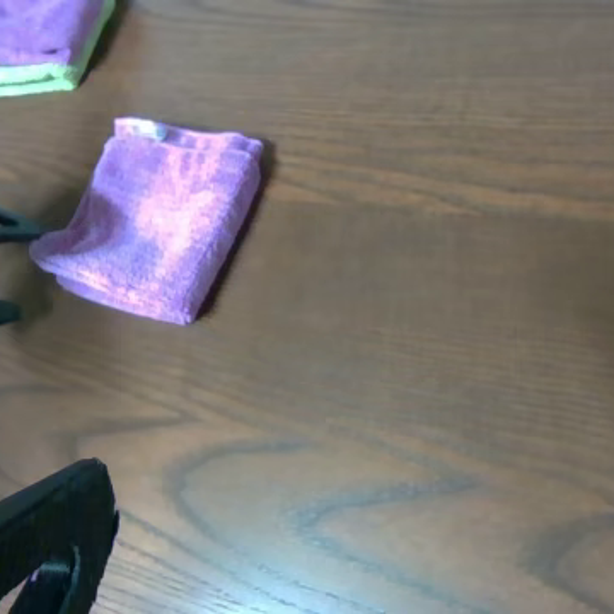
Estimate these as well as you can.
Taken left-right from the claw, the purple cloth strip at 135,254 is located eighteen centimetres left.
